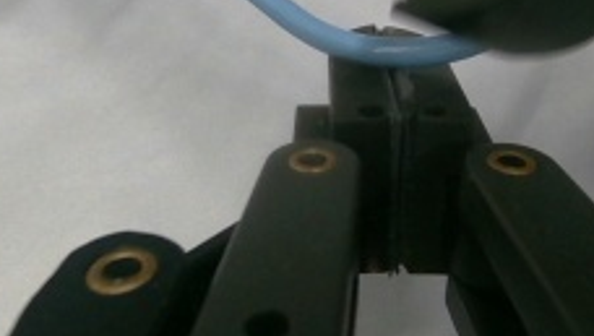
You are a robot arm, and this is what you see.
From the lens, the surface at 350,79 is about 7.0 centimeters away.
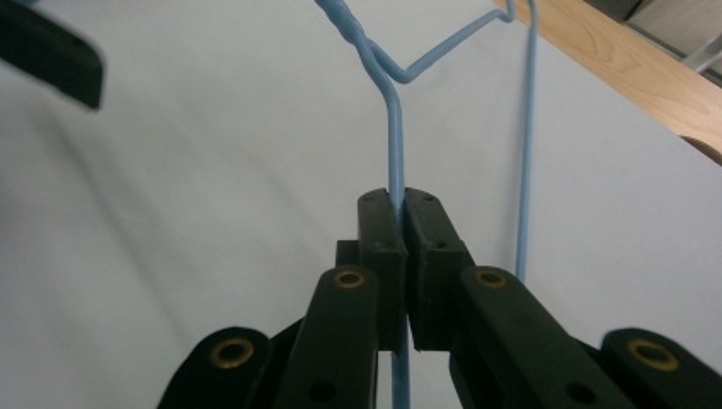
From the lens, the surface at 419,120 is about 21.5 centimeters away.
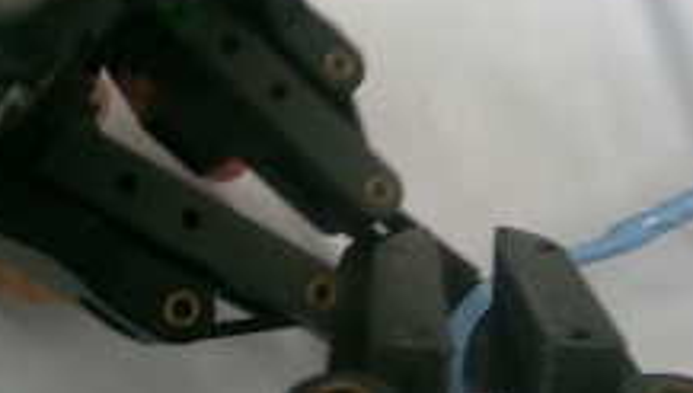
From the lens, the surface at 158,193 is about 8.7 centimeters away.
